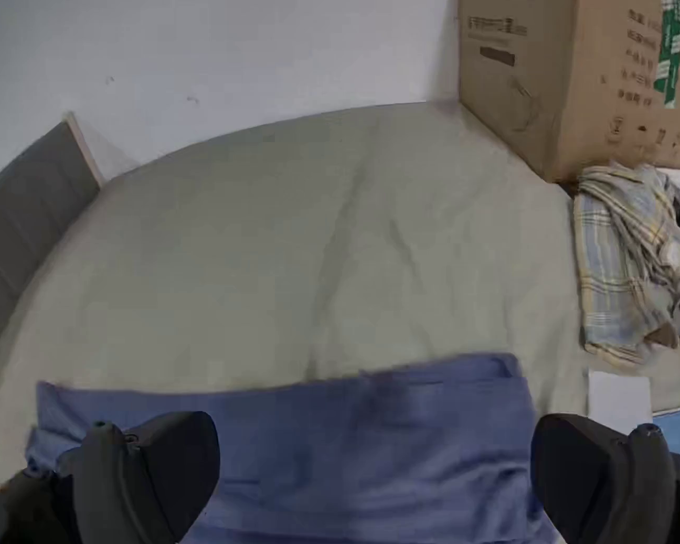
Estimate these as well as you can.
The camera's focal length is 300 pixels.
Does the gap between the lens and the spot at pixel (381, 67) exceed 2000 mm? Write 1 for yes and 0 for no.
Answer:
0
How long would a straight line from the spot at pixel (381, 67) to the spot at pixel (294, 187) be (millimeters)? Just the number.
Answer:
608
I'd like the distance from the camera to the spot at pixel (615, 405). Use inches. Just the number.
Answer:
7.5
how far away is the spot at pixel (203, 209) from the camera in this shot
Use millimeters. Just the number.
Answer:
584
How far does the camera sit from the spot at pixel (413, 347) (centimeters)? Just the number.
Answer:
29.6
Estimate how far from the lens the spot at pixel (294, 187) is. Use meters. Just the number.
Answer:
0.568
